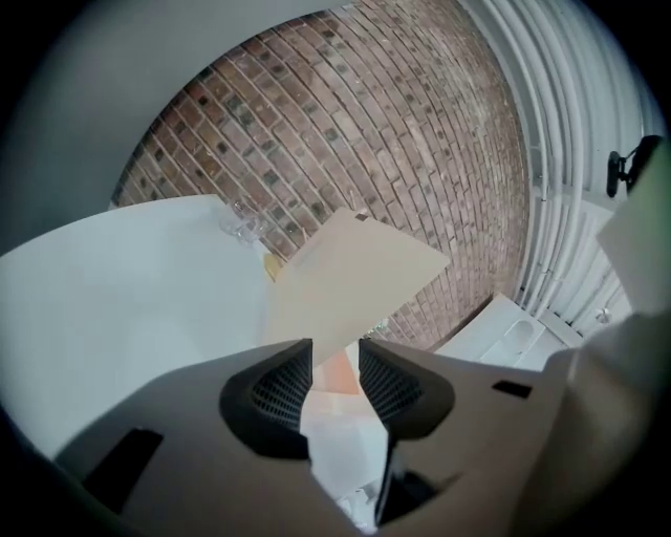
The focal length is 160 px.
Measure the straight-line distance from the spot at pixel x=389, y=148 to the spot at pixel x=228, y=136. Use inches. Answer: Around 21.1 inches
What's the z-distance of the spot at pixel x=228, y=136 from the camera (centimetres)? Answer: Around 35.3 centimetres
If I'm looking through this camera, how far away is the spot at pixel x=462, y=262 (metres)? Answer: Around 0.825 metres
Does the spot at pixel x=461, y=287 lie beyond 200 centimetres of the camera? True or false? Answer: False
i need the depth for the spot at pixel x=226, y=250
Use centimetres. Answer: Around 33.2 centimetres
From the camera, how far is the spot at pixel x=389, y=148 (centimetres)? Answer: Around 47.4 centimetres
